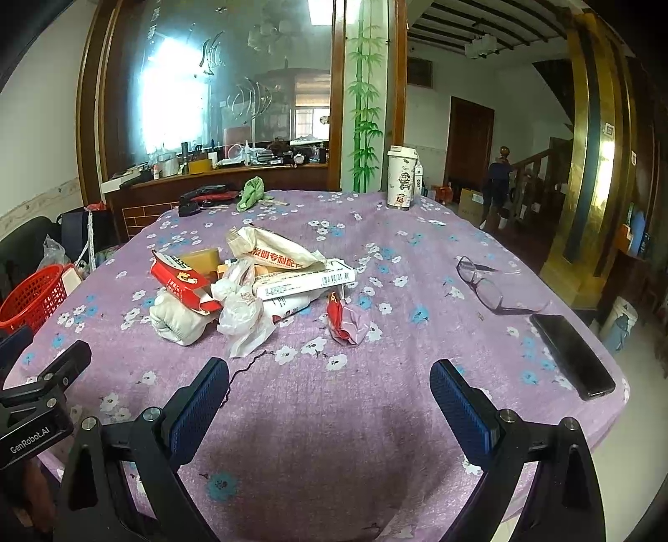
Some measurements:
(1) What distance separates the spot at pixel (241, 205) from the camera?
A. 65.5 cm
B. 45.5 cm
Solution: A
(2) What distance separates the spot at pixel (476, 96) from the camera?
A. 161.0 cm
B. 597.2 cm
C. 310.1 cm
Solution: C
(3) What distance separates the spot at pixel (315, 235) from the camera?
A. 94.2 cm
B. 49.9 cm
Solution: B
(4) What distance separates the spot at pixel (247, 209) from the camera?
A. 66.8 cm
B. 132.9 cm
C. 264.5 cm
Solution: A
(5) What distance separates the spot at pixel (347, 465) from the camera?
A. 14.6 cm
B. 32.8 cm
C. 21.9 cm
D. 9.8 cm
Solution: A
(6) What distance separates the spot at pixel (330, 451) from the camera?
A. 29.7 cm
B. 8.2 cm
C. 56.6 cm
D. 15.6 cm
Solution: D
